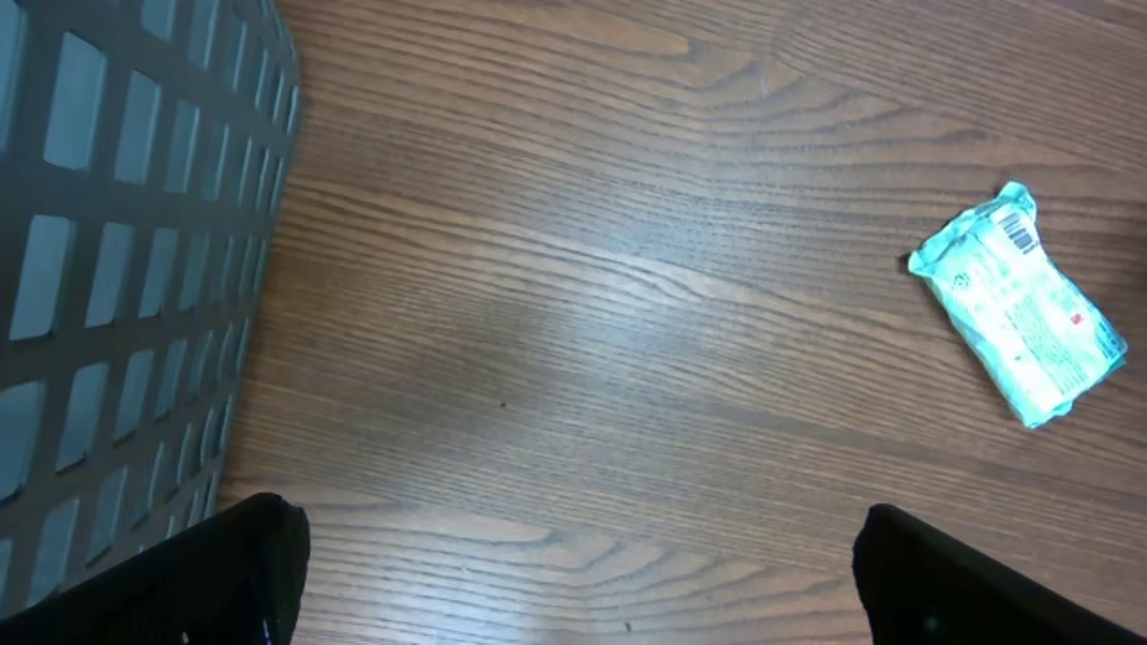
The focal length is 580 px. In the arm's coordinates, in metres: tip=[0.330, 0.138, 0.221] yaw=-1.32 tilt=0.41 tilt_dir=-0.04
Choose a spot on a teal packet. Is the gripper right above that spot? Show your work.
Teal packet: pixel (1042, 337)
Where the gripper would land: (525, 357)
Error right in the image ~ 0.297 m
Error up in the image ~ 0.013 m
Image right, in the arm's axes = (cos(yaw), sin(yaw)) = (cos(-1.32), sin(-1.32)) = (0.248, -0.969)
Image up, in the arm's axes = (-sin(yaw), cos(yaw)) = (0.969, 0.248)
Move = error right * image right + error up * image up = 0.297 * (0.248, -0.969) + 0.013 * (0.969, 0.248) = (0.086, -0.285) m
New position = tip + move = (0.330, 0.138) + (0.086, -0.285) = (0.416, -0.147) m
Distance to move = sqrt(0.086**2 + (-0.285)**2) = 0.298 m
Lined up (within 0.02 m)? 0.298 >= 0.02, so no
